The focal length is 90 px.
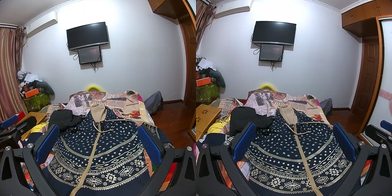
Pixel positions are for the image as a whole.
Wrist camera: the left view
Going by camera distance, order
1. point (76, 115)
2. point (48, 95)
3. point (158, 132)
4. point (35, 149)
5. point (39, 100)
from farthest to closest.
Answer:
point (48, 95)
point (39, 100)
point (76, 115)
point (158, 132)
point (35, 149)

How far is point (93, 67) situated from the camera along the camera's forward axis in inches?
64.91

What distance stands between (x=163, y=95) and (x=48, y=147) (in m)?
2.22

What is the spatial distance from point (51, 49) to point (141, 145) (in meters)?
2.09

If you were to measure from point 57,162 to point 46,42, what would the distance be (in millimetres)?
2131

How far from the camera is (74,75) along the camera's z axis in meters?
1.73

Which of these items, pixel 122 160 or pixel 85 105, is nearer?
pixel 122 160

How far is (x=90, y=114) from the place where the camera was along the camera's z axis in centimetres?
67.0

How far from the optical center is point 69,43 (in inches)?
57.24

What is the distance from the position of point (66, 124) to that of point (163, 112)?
1732mm

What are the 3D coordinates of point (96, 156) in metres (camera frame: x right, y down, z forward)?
(-0.008, 0.231, 0.319)

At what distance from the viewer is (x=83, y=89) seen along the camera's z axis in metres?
1.82

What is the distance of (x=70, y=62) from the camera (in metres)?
1.65

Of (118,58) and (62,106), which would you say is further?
(118,58)

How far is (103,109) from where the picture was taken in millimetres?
670

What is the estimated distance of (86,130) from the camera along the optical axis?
0.53 metres

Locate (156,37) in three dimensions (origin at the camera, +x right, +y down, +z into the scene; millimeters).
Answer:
(1165, -1201, 1283)
